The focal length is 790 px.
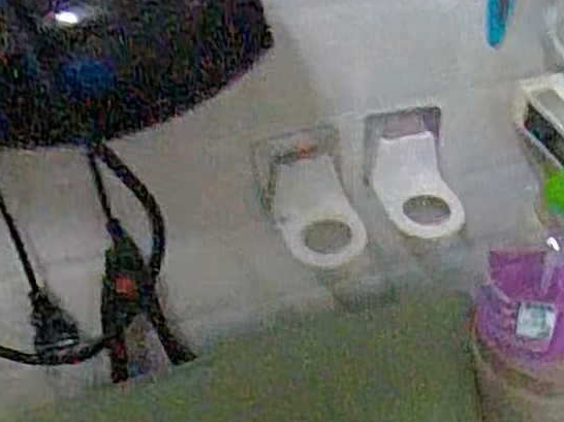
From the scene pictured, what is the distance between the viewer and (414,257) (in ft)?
1.959

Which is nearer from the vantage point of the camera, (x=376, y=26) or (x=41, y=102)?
(x=41, y=102)

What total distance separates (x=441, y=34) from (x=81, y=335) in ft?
1.042

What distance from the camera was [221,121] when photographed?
0.514 meters

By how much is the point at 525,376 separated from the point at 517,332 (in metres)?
0.036

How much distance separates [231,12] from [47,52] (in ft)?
0.278

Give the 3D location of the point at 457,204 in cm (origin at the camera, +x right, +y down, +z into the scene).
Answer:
(12.3, -0.5, 54.7)

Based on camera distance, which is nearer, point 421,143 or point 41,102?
point 41,102

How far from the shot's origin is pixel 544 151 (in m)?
0.511

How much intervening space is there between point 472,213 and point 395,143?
9.4cm

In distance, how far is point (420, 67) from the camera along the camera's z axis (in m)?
0.559

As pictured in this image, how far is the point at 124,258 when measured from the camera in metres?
0.534

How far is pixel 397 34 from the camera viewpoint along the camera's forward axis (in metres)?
0.520

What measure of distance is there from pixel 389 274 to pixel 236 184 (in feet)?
0.482

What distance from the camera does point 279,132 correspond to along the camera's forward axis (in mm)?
530

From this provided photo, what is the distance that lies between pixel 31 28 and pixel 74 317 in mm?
237

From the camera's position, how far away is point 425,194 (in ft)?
1.793

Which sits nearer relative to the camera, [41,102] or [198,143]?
[41,102]

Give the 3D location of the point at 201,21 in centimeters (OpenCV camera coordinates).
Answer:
(-3.7, -9.2, 40.9)

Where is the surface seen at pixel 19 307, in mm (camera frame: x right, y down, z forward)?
(-165, 64, 538)

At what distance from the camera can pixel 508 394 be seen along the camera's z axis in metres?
0.524
